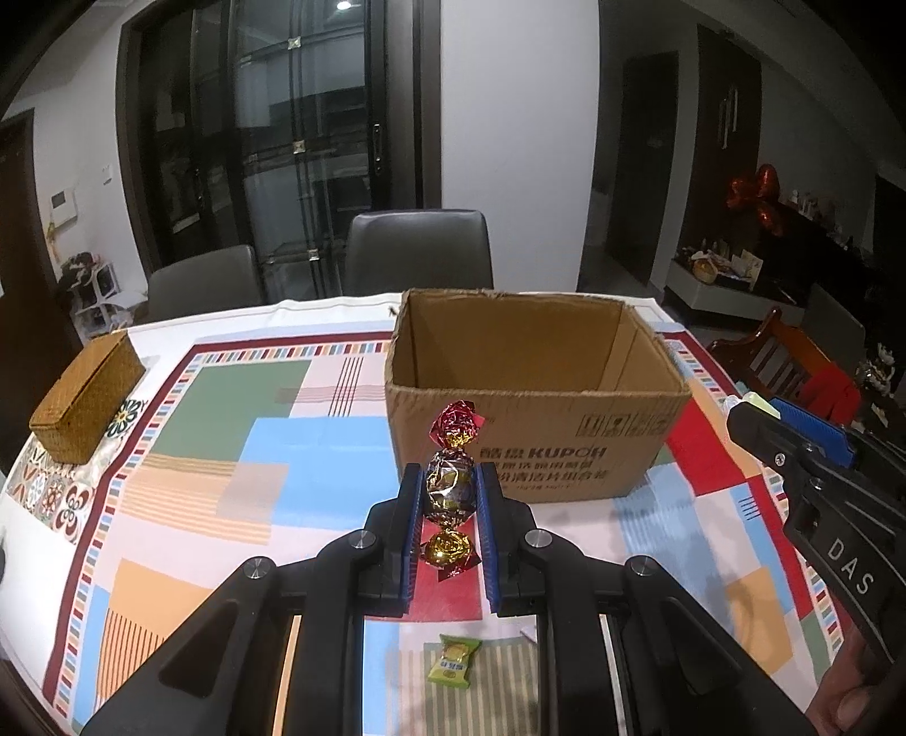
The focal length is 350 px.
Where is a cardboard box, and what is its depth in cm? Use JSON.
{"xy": [580, 394], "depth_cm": 22.1}
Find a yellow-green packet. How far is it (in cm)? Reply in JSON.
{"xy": [451, 670], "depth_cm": 19.6}
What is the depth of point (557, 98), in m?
0.92
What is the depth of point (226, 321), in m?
0.63
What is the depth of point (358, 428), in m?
0.40
